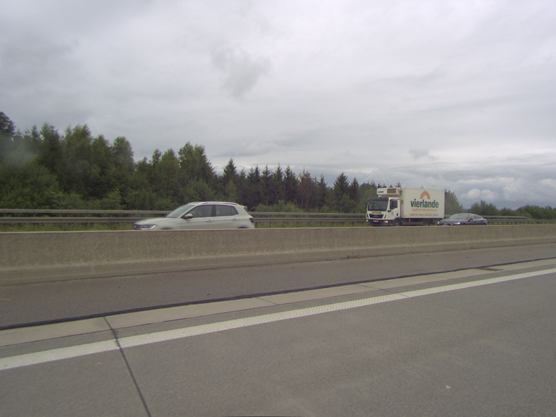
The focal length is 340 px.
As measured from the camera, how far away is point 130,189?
43432 millimetres

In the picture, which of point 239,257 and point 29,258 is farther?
point 239,257

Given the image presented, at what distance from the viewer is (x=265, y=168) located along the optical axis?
65200 mm

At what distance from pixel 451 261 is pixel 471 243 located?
471 cm

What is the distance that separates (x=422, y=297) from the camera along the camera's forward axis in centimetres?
617

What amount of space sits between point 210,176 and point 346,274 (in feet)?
153

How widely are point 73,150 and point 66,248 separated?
47050 millimetres

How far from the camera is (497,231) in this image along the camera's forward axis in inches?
625

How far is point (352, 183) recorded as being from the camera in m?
79.9

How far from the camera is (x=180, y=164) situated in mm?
52679

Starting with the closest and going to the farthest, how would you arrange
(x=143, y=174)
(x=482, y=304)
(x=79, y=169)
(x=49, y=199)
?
(x=482, y=304) < (x=49, y=199) < (x=79, y=169) < (x=143, y=174)

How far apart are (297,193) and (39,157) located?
45.3 m

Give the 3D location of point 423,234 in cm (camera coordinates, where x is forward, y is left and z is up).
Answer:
(1270, -526, -92)

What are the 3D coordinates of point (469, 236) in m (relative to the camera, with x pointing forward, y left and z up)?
(14.52, -7.89, -1.13)

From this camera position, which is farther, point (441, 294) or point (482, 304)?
point (441, 294)

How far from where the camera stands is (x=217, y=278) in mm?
7034

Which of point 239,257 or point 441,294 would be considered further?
point 239,257

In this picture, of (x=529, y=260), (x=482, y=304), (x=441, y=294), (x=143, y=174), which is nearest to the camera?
(x=482, y=304)

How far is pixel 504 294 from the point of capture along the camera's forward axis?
6.63 meters

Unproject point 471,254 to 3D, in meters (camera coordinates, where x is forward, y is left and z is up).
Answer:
(11.90, -6.54, -1.51)

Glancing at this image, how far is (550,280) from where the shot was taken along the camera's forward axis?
800cm

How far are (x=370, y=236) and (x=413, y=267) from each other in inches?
85.9

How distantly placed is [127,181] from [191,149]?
11.8 meters
